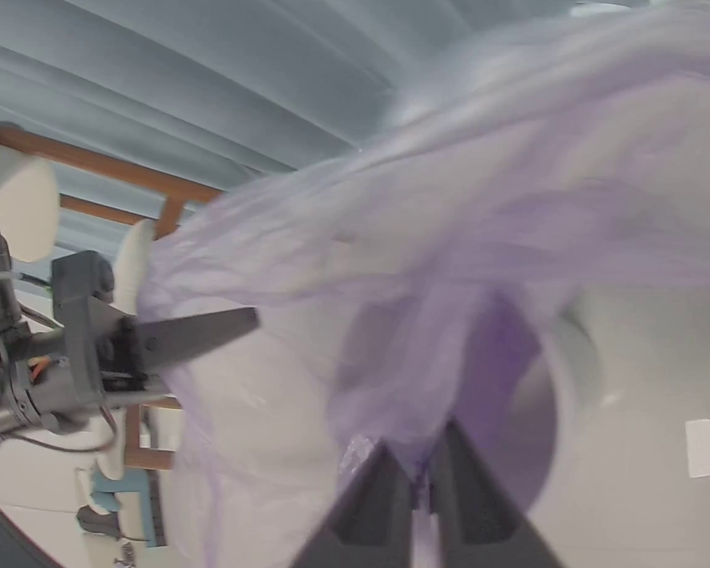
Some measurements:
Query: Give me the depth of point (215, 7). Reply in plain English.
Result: The z-distance from the camera to point (215, 7) is 39.6 cm.
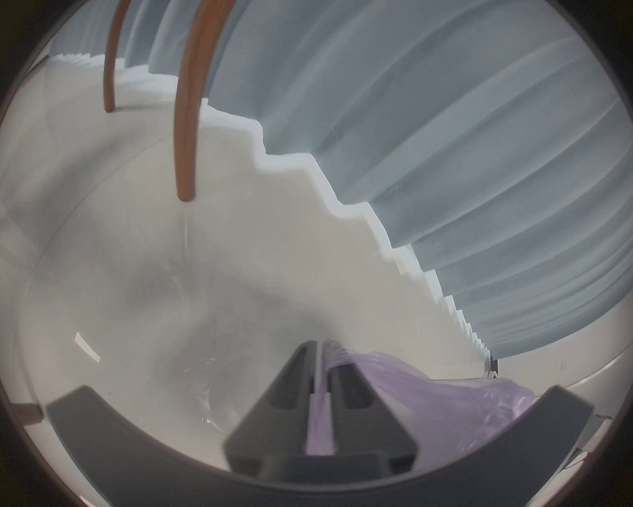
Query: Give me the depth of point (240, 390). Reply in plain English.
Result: The z-distance from the camera to point (240, 390) is 16.7 cm.
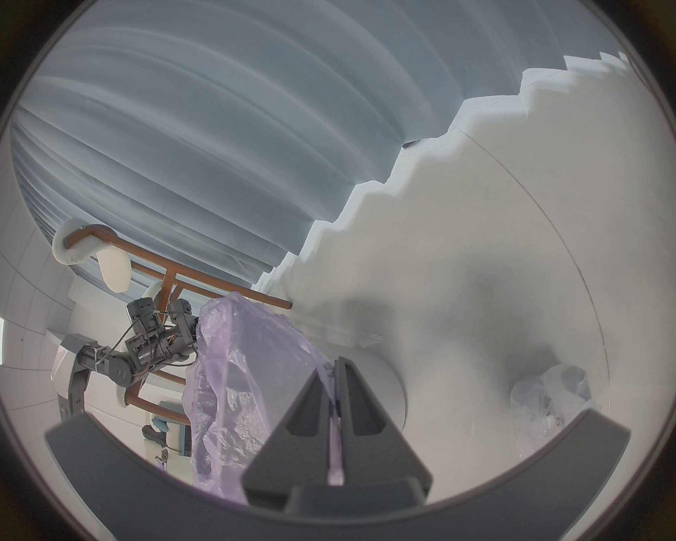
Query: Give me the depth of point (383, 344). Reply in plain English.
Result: The z-distance from the camera to point (383, 344) is 29.2 cm.
